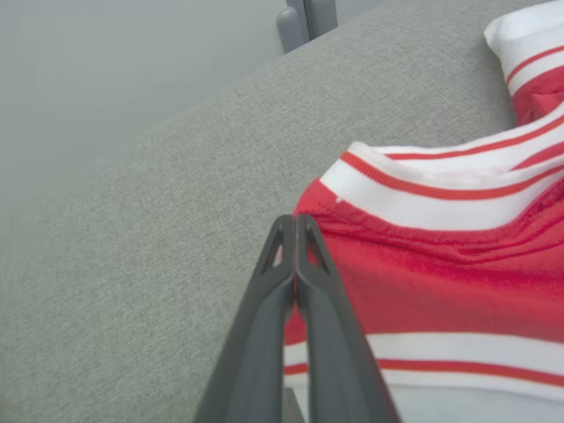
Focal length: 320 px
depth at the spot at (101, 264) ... 21.8 cm
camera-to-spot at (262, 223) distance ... 19.4 cm
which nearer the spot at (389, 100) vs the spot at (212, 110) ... the spot at (389, 100)
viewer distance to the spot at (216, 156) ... 23.7 cm
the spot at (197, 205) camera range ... 21.7 cm
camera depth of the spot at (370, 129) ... 20.5 cm
